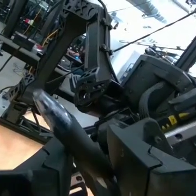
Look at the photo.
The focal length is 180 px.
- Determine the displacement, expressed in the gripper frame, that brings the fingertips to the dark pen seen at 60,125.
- left: 1.5 cm, up: 1.9 cm and back: 2.9 cm
